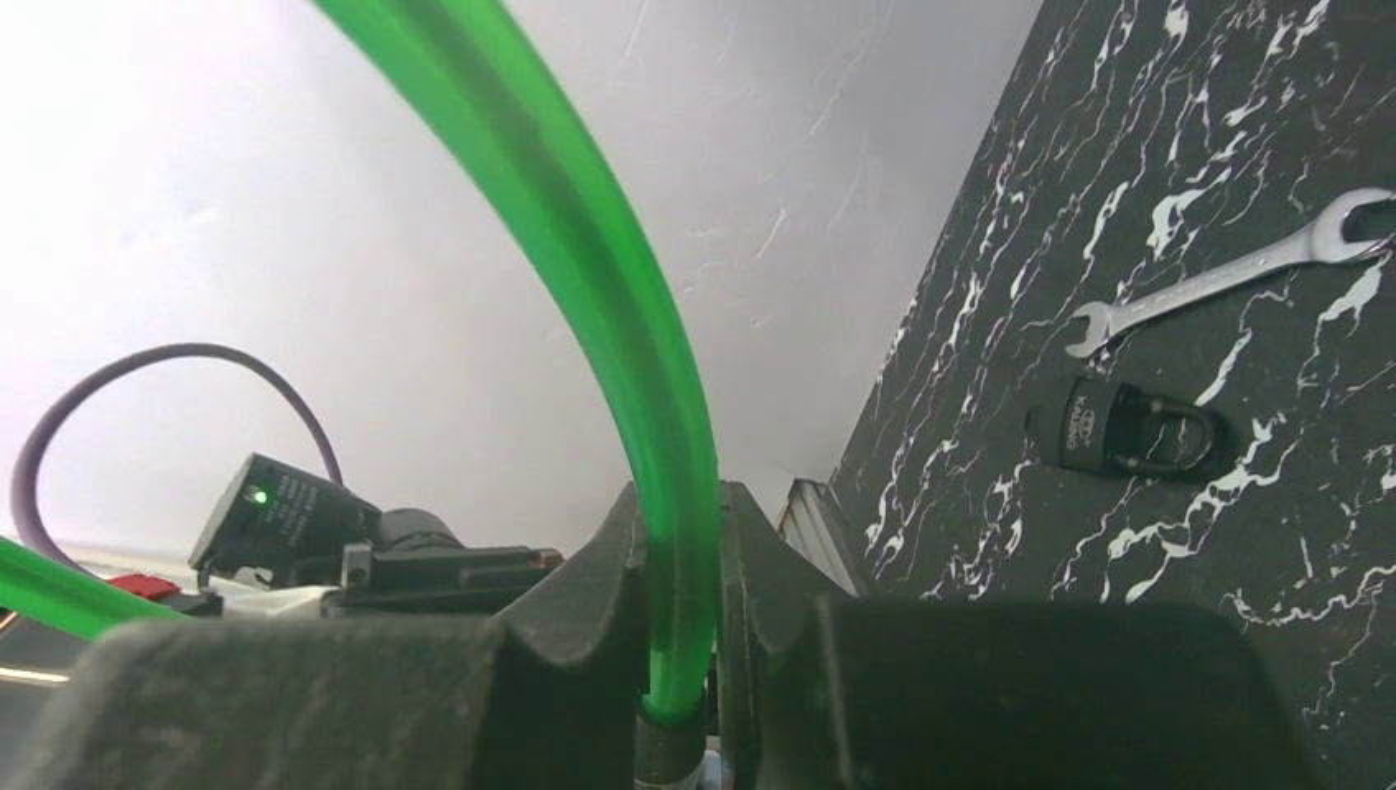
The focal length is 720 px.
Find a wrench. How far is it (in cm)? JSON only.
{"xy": [1316, 246], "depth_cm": 32.7}
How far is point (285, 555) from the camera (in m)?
0.31
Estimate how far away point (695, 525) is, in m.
0.10
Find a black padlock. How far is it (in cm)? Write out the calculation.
Position in the image: (1088, 415)
Endpoints: (1030, 413), (1217, 450)
Apparent size = √((1217 − 1030)² + (450 − 413)²) = 191 px
True size ≈ 11.2 cm
Distance = focal length × true size / apparent size = 720 × 11.2 / 191 = 42.2 cm
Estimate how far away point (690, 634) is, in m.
0.11
